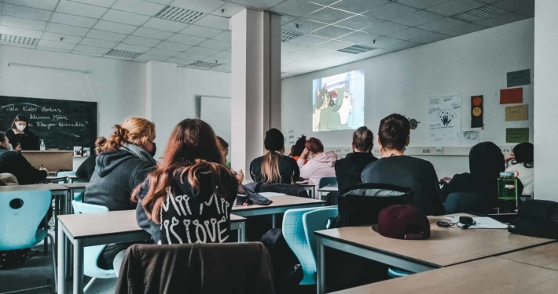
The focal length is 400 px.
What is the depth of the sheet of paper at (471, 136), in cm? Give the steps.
Opposite edges: (461, 136), (479, 136)
True span ≈ 25.9 cm
Apparent span = 479 - 461 = 18 px
Distance = focal length * true span / apparent span = 400 * 25.9 / 18 = 575.6 cm
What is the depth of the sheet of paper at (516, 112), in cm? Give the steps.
Opposite edges: (504, 112), (528, 112)
True span ≈ 31.9 cm
Apparent span = 528 - 504 = 24 px
Distance = focal length * true span / apparent span = 400 * 31.9 / 24 = 531.7 cm
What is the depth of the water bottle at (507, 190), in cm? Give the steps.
Opposite edges: (507, 172), (507, 213)
True span ≈ 23.4 cm
Apparent span = 213 - 172 = 41 px
Distance = focal length * true span / apparent span = 400 * 23.4 / 41 = 228.3 cm
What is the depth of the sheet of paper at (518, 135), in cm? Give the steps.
Opposite edges: (505, 135), (529, 135)
True span ≈ 32.1 cm
Apparent span = 529 - 505 = 24 px
Distance = focal length * true span / apparent span = 400 * 32.1 / 24 = 535.0 cm
